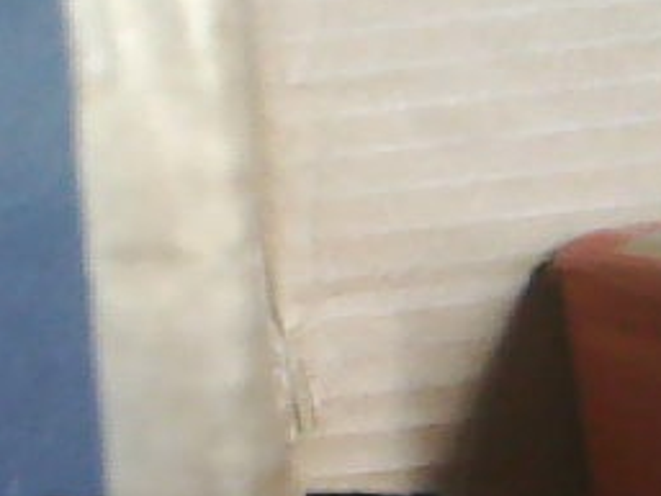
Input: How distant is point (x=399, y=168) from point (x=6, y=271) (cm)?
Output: 40.0 cm.
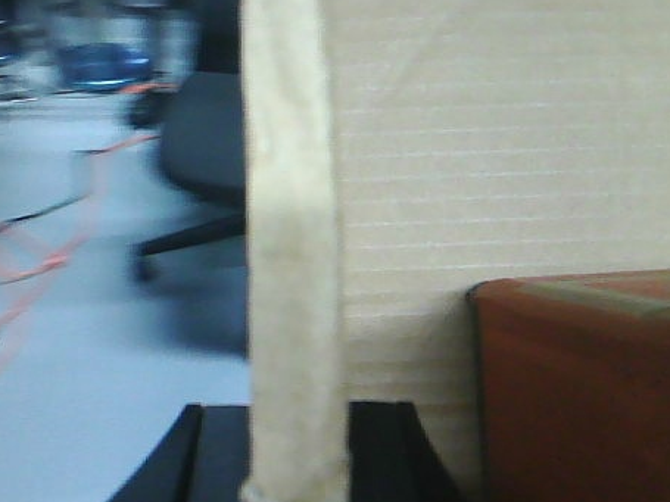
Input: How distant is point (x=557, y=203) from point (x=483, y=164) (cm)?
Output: 2.9 cm.
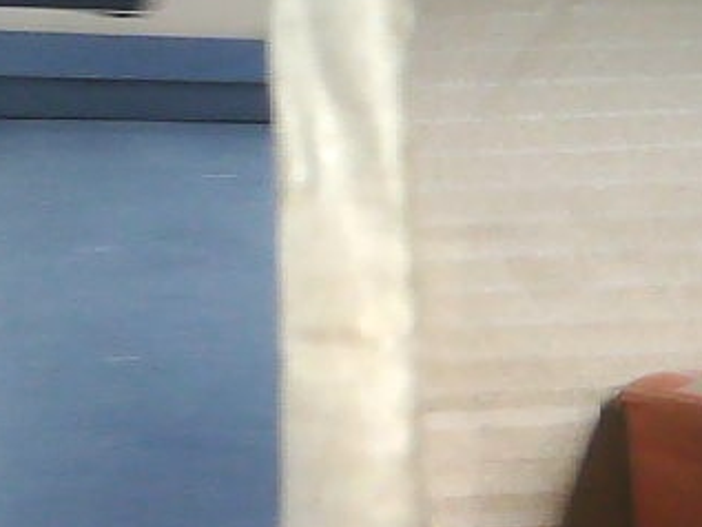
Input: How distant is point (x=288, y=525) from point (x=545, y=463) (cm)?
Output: 16.9 cm.
